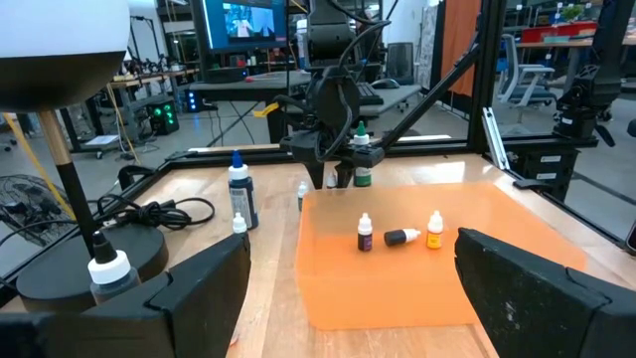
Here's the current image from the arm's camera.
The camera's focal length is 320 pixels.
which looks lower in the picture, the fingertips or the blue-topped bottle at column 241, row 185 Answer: The fingertips
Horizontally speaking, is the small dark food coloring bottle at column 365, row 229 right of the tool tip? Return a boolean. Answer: True
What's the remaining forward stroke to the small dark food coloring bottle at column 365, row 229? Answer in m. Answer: 0.264
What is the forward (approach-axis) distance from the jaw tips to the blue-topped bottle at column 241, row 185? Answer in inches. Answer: 12.8
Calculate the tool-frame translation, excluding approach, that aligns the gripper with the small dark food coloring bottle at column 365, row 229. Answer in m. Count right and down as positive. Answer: [0.045, 0.138]
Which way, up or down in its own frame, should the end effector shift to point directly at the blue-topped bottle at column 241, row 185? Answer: down
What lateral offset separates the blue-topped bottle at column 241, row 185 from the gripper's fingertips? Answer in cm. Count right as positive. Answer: -12.2
